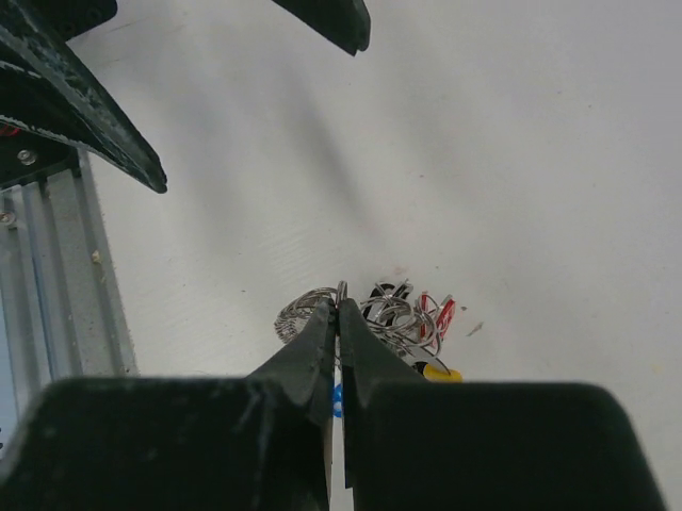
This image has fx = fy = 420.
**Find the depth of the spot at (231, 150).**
~354mm

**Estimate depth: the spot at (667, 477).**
~252mm

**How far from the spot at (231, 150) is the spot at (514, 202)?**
~236mm

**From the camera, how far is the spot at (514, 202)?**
~320mm

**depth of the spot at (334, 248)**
~317mm

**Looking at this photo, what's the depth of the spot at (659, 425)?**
~262mm

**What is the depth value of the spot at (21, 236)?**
~343mm

